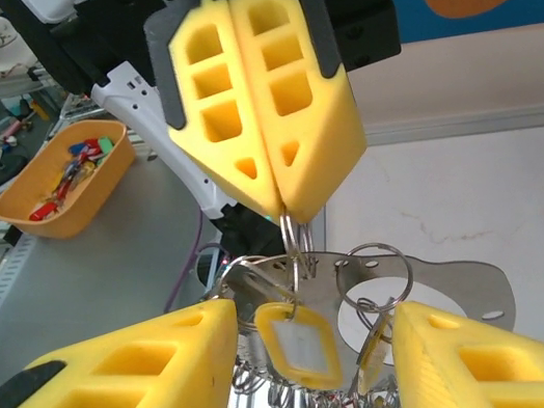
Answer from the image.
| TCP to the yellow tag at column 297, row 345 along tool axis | 14 millimeters. |
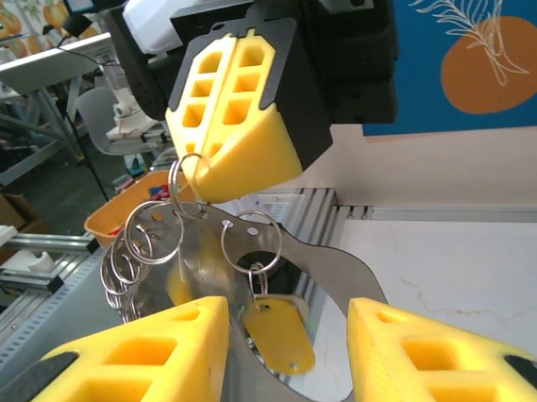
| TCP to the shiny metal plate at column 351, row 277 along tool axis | 38 millimeters. |
